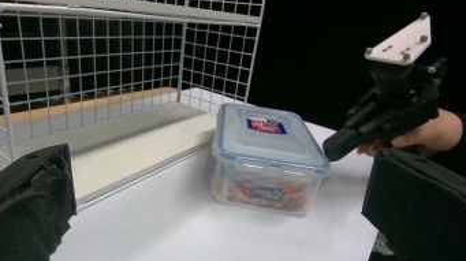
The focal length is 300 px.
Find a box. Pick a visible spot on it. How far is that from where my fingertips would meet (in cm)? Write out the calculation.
Where the fingertips would meet: pixel (216, 166), depth ≈ 11.4 cm
Box: pixel (267, 157), depth ≈ 31.1 cm
Forward = object depth - fingertip depth = 31.1 - 11.4 = 19.7 cm
Right of the fingertips ≈ 7.0 cm
Down from the fingertips ≈ 0.4 cm
Straight-line distance = √(forward² + right² + down²) = √(19.7² + 7.0² + 0.4²) = 20.9 cm
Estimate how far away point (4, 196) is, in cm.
6.4
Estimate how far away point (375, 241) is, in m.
0.320
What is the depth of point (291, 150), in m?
0.332
